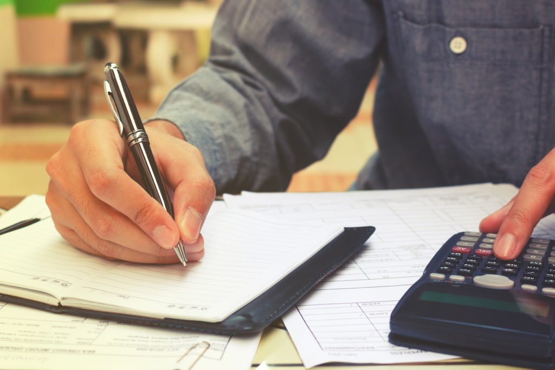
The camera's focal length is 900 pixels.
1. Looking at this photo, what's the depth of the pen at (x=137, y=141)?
It's 53.4 cm away.
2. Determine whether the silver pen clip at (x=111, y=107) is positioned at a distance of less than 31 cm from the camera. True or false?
False
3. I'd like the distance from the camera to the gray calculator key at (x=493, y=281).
Looks like 48.1 cm.
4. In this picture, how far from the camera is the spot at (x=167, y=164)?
I'd say 55.7 cm.
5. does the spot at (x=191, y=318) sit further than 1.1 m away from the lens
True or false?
False
